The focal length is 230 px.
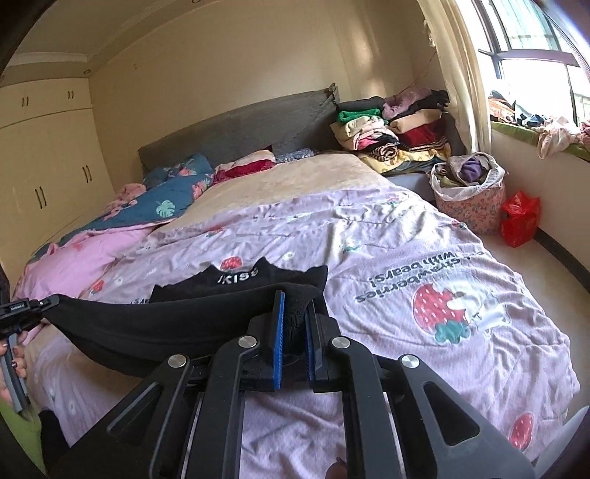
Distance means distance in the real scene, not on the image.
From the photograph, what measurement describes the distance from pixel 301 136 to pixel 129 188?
1.510m

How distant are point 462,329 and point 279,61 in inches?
99.44

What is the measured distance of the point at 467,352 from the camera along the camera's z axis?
0.203 meters

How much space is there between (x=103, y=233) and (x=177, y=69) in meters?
2.128

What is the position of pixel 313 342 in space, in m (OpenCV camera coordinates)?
(0.008, 0.038, 0.079)

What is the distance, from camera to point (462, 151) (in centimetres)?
124.5

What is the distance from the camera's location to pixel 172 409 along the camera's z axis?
44mm

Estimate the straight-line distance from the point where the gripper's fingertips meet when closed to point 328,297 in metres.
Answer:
0.254

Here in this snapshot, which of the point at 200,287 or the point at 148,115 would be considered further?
the point at 148,115

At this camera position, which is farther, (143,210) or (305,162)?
(305,162)

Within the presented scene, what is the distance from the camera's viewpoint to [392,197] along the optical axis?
667mm

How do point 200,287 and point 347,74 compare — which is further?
point 347,74

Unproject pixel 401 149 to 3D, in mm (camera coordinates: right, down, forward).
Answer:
(793, -675, 1422)

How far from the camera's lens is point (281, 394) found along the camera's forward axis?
0.742ft

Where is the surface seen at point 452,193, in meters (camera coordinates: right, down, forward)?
(0.965, -0.296, 1.101)

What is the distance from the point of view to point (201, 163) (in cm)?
168.8

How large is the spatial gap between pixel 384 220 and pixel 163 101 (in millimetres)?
2625

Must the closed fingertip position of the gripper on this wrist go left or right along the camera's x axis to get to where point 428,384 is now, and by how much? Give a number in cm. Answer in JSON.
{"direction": "right", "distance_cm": 4.1}

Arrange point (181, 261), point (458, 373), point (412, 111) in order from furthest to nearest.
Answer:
point (412, 111) → point (181, 261) → point (458, 373)

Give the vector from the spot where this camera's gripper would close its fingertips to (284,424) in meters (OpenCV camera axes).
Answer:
(-0.011, 0.169, 0.064)

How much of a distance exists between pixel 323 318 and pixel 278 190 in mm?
1034

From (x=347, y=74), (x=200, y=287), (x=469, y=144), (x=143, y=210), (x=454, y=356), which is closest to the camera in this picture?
(x=454, y=356)

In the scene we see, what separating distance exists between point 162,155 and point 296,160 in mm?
1447

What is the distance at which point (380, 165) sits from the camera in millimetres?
1437

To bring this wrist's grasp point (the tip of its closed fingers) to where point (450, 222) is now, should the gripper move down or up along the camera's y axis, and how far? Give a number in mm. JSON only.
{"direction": "up", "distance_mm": 85}

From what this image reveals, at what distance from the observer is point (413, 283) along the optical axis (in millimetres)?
337

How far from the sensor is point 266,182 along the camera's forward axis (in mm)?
1309
